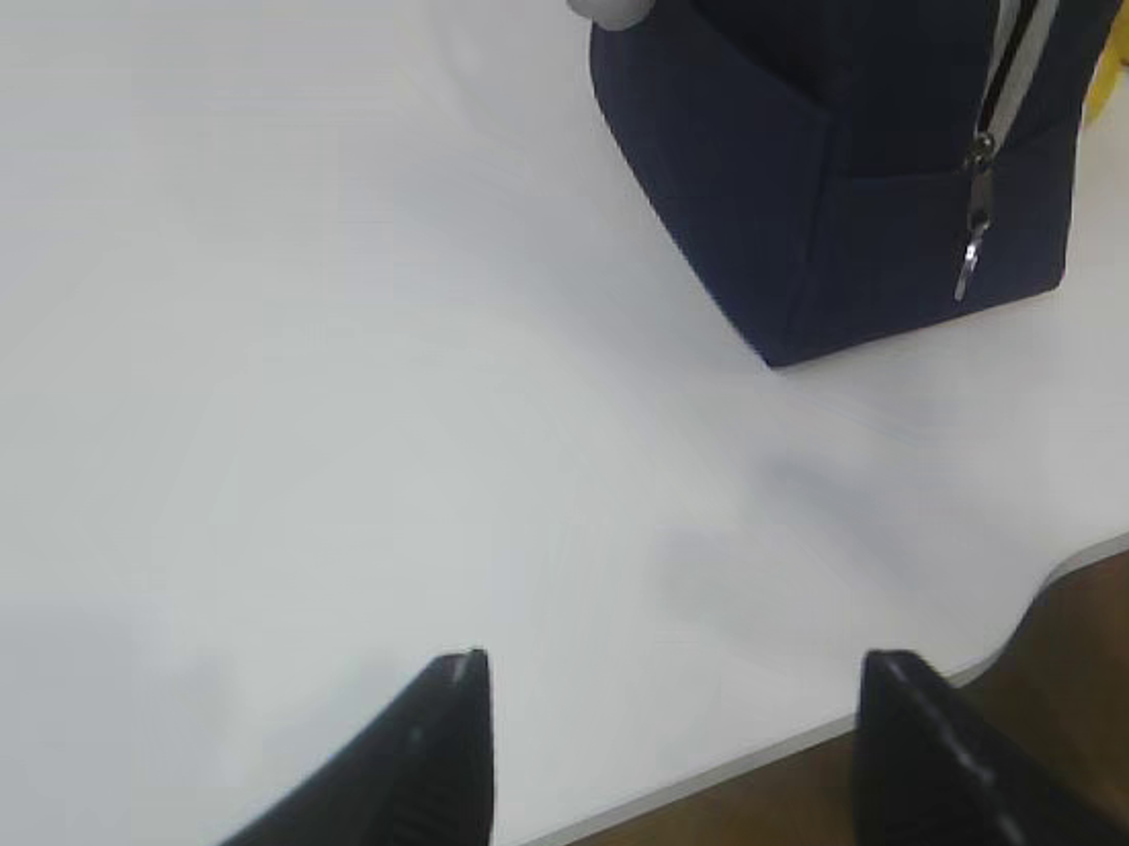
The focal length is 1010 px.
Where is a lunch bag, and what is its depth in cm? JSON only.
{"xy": [853, 164], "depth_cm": 34.3}
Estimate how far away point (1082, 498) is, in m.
0.384
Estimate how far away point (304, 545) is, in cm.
37.5
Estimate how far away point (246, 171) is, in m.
0.506
